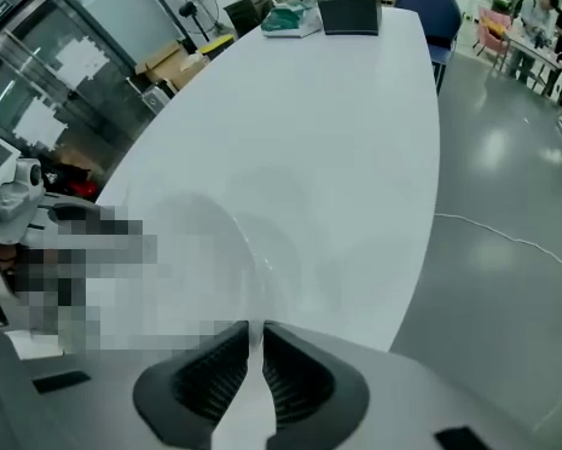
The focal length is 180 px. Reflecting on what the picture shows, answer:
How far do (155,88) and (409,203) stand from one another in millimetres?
2245

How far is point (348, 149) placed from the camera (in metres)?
0.175

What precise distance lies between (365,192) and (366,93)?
0.155m

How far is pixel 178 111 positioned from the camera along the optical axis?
344 millimetres

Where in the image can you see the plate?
(227, 243)

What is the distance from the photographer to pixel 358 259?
5.27 inches

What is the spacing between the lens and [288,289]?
138mm

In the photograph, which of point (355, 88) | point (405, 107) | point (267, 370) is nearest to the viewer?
point (267, 370)

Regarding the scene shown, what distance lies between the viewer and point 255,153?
0.208m

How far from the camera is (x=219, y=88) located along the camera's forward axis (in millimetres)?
323

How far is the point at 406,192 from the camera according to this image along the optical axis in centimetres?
14.3

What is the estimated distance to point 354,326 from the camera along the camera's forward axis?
11.5cm

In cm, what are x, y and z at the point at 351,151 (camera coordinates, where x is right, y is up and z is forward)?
(7.1, 7.3, 17.3)

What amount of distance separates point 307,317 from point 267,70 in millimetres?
406

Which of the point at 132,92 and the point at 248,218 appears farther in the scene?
the point at 132,92

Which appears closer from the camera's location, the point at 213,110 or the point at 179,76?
the point at 213,110

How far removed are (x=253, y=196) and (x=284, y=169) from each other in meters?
0.043

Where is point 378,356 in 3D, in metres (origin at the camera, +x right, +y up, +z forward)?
(0.082, -0.103, 0.120)
